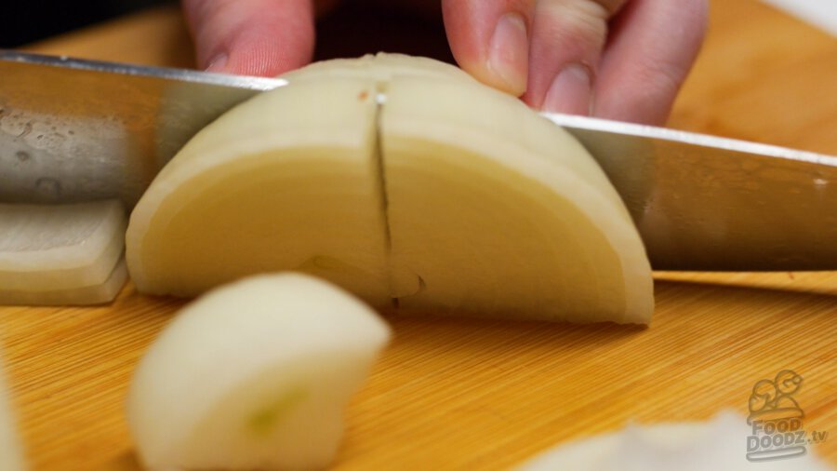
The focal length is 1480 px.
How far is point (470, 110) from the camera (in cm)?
21.3
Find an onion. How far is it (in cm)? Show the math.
Pixel: (394, 200)
Opposite edges: (160, 178), (632, 222)
Apparent size = √((632 - 160)² + (222 - 178)²) = 474 px
True size ≈ 7.0 cm
Distance from the camera = focal length · true size / apparent size = 1480 · 7.0 / 474 = 21.9 cm
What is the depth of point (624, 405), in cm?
21.1
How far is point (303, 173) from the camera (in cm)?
21.2
